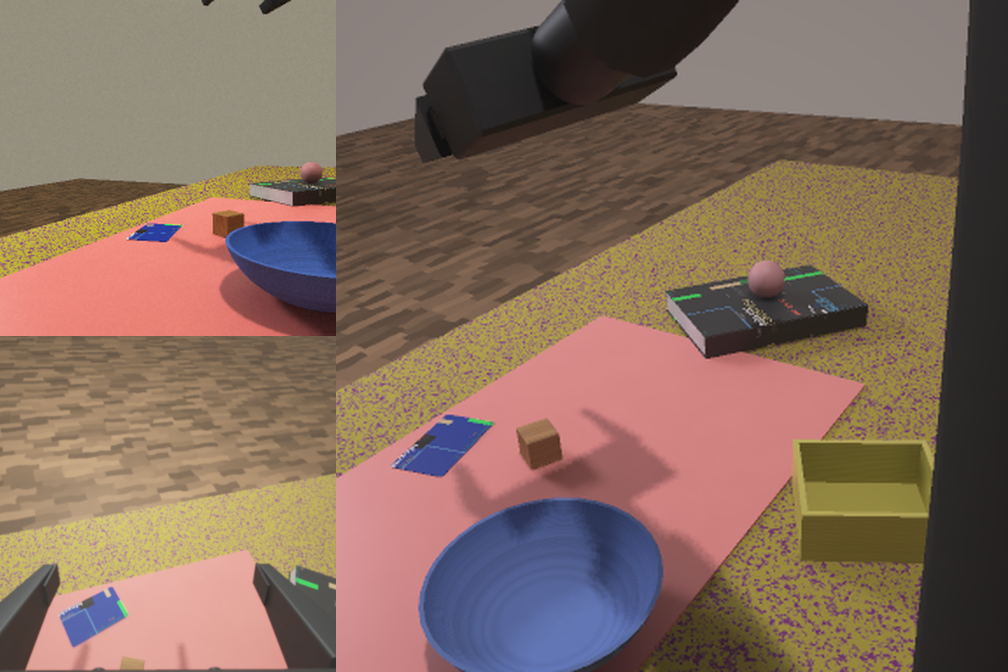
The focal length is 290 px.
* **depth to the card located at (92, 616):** 1.4 ft
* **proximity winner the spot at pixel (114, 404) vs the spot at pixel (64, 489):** the spot at pixel (64, 489)
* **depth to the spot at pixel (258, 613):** 1.5 ft
